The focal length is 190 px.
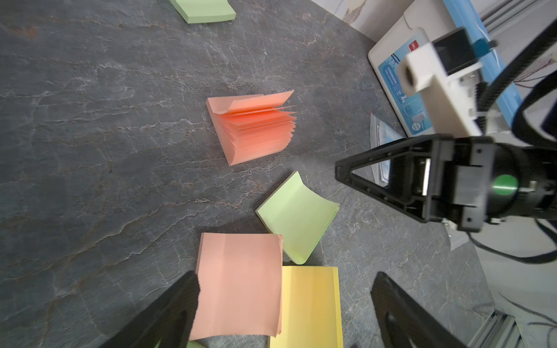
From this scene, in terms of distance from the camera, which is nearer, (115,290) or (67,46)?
(115,290)

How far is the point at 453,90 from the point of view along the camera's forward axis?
15.7 cm

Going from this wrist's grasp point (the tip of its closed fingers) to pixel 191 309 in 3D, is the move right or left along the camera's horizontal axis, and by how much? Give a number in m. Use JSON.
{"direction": "left", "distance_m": 0.042}

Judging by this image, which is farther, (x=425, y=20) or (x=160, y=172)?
(x=425, y=20)

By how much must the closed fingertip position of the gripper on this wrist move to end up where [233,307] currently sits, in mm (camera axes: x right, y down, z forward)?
(-42, 56, 68)

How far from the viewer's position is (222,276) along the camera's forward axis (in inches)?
6.69

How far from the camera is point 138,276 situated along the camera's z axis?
15.3 centimetres

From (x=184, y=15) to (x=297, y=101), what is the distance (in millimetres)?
177

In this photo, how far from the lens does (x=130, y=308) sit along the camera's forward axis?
0.15 m

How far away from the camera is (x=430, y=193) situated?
0.15m

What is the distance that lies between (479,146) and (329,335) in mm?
187

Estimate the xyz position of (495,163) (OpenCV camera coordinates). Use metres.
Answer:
(0.164, -0.007, 0.150)

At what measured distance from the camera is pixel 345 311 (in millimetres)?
246

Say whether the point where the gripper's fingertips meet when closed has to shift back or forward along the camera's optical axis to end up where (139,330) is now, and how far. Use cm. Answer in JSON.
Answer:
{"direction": "back", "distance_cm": 3.5}

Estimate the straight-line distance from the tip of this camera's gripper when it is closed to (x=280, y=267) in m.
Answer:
0.08

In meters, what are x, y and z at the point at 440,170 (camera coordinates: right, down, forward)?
(0.121, -0.001, 0.148)

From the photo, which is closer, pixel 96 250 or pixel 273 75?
pixel 96 250

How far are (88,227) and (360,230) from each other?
313 millimetres

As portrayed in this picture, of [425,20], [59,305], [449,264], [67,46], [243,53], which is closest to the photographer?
[59,305]

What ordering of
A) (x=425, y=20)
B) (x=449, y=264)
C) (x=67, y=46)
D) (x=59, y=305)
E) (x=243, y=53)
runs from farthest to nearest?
(x=449, y=264) > (x=425, y=20) > (x=243, y=53) > (x=67, y=46) > (x=59, y=305)

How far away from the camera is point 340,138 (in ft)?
1.12

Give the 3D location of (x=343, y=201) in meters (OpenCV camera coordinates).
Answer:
(0.095, 0.043, 0.301)

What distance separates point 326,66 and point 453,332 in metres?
0.53

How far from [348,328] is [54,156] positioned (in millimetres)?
334

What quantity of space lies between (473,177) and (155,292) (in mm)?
253

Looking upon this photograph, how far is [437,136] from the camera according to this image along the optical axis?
0.15 metres

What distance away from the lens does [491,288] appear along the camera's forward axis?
0.55 m
